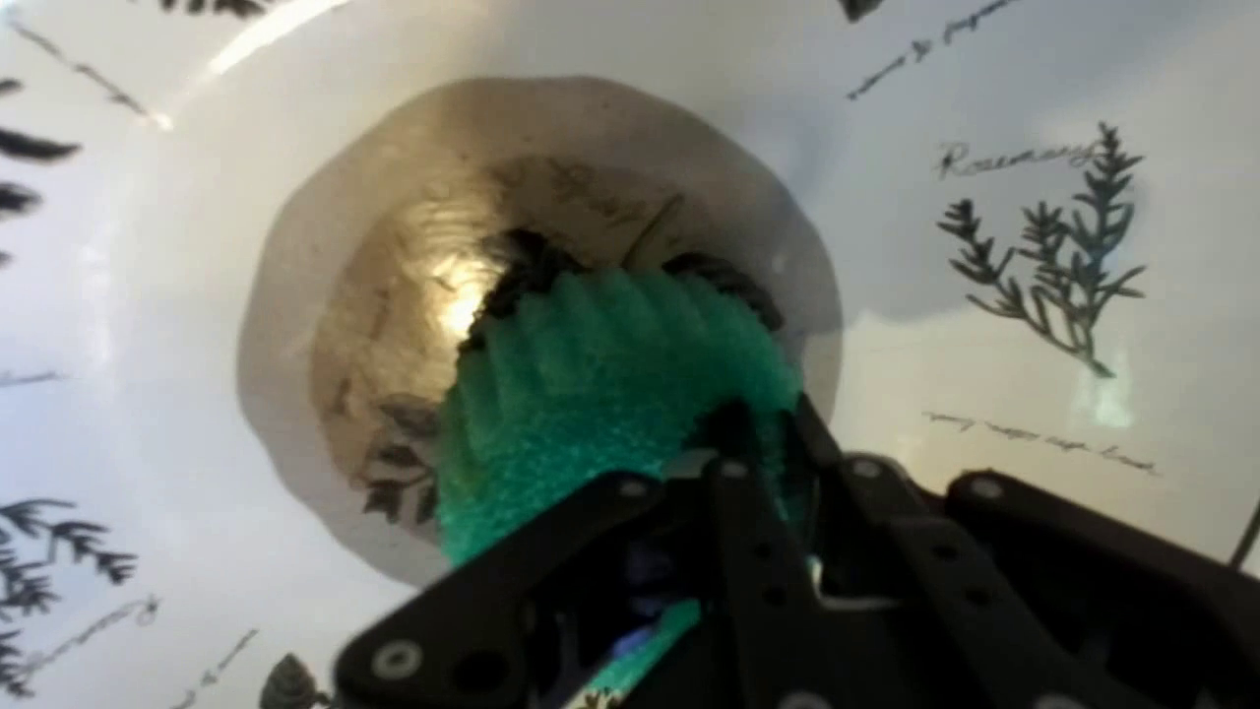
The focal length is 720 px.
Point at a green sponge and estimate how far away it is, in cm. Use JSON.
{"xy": [627, 351], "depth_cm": 14.3}
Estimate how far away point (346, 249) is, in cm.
16.6
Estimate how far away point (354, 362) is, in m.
0.178
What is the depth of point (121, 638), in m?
0.187
